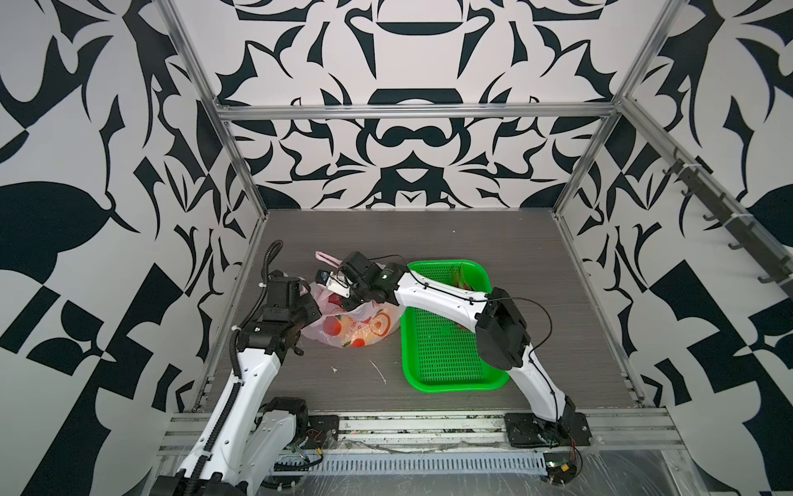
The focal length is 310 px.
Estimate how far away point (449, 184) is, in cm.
120.9
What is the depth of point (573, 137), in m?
1.045
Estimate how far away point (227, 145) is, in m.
1.029
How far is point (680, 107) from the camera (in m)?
0.754
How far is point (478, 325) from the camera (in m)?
0.523
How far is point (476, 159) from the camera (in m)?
1.119
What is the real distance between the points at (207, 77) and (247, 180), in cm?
34.6
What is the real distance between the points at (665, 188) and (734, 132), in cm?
18.2
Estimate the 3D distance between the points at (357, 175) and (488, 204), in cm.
54.1
